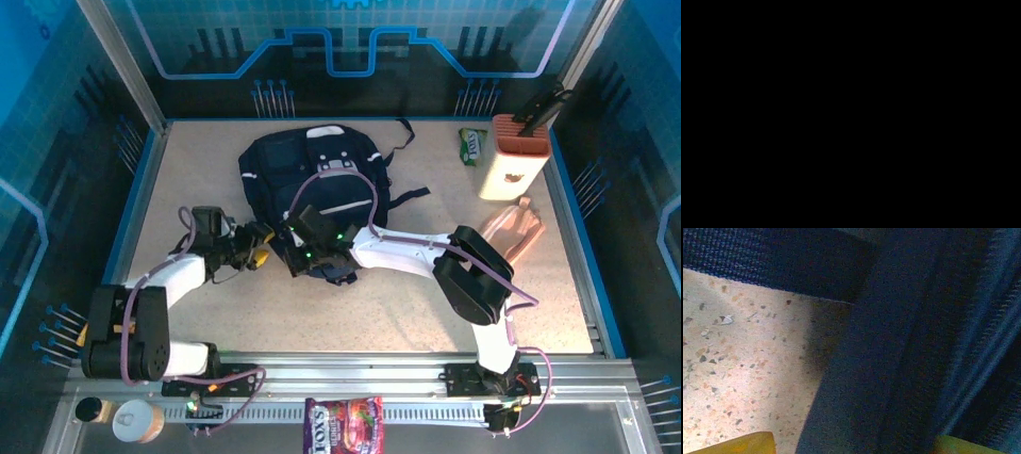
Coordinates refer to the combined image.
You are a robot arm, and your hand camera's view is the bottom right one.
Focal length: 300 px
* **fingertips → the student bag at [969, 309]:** 5.5 centimetres
